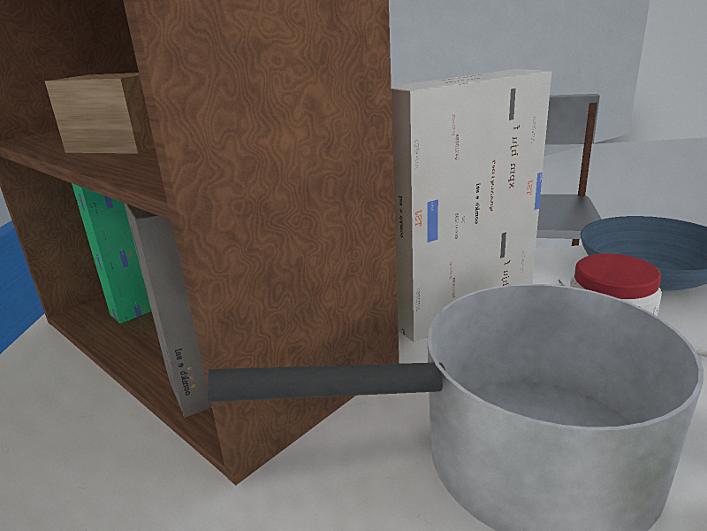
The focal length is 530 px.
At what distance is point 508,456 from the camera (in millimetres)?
359

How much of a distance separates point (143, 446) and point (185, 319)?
13.3 cm

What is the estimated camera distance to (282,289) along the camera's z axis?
0.434m

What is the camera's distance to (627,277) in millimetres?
498

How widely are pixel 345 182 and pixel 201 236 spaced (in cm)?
14.6

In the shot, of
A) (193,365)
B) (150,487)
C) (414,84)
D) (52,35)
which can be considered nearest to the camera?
(150,487)

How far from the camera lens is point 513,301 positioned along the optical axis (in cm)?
51.1

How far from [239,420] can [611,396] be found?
346 millimetres

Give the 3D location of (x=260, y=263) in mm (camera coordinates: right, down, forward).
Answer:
(-73, -2, 410)

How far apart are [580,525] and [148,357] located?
1.559 feet

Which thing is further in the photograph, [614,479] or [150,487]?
[150,487]

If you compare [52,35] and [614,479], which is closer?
[614,479]

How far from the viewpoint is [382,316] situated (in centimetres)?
54.9

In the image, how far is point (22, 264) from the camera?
5.163 feet

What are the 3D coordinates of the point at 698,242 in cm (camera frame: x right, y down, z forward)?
(50.1, -3.3, 76.3)

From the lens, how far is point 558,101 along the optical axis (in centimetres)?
198.7

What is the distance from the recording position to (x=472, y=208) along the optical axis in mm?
606
